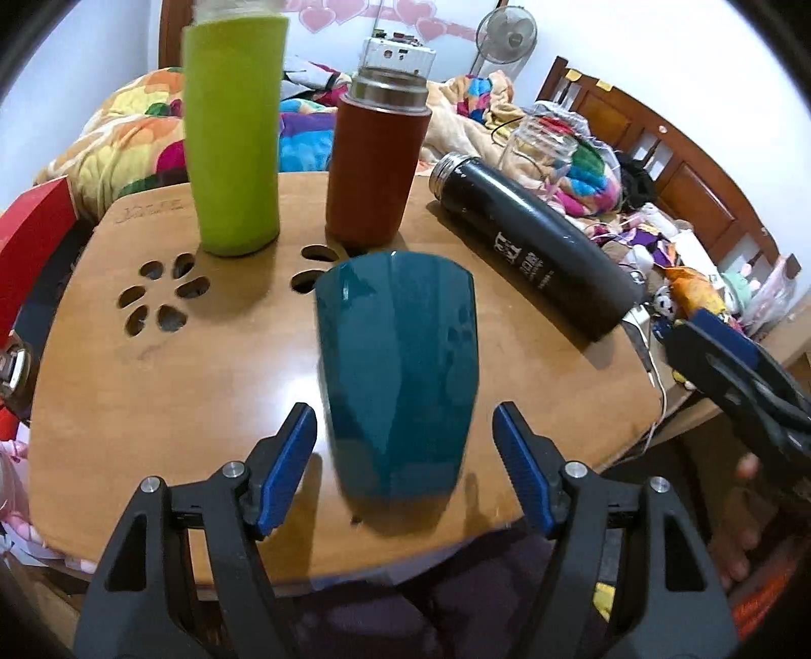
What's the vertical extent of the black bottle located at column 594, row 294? 61 mm
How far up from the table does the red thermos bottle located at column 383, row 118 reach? 128 mm
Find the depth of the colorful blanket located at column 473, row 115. 790 mm
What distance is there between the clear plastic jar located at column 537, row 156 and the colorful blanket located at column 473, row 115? 738 mm
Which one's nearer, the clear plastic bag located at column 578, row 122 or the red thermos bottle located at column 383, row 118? The red thermos bottle
